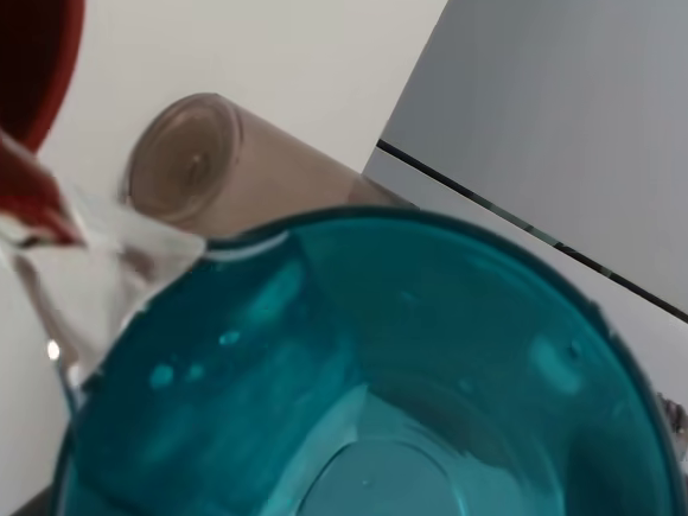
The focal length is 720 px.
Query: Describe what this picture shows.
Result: A close-up looks into a translucent teal cup, with a brownish cylindrical object behind it, a red object and a clear piece at the left, and white and grey surfaces in the background.
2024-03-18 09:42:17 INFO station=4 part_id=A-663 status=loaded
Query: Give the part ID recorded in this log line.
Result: The part ID recorded is A-663.
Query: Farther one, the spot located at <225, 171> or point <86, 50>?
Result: the spot located at <225, 171>
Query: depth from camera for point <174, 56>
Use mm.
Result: 266 mm
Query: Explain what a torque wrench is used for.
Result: A torque wrench is used to tighten bolts or nuts to a specific torque.
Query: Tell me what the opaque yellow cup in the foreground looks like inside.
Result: The cup in the foreground is actually see-through teal, and its inside shows a round base and some small droplet-like spots.
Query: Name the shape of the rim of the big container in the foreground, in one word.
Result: Round
